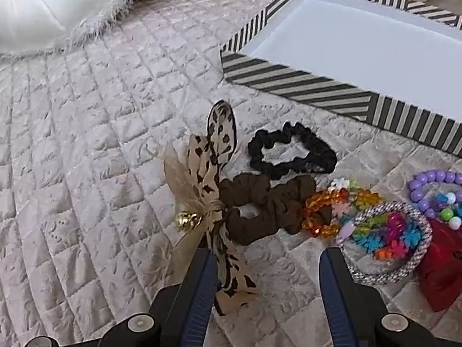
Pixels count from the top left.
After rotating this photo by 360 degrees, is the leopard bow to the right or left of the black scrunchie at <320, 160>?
left

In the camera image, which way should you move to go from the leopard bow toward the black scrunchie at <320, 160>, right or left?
right

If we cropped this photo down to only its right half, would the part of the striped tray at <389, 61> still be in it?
yes

